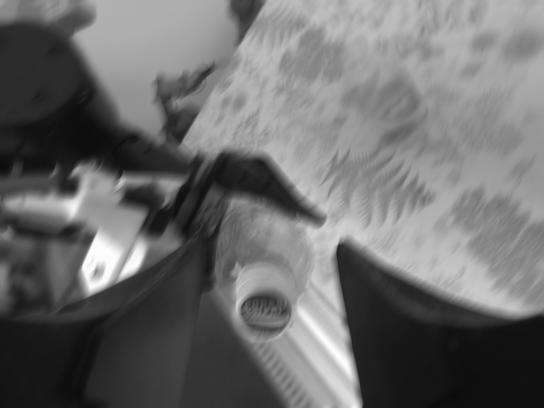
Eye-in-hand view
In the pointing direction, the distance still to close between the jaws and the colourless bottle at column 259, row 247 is 2.3 centimeters.
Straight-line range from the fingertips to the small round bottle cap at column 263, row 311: 3.2 centimeters.
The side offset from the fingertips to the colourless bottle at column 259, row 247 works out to 0.6 centimeters left.
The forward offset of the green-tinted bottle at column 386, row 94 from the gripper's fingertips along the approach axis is 22.0 centimeters.
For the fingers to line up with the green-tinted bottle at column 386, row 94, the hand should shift 11.5 centimeters right.
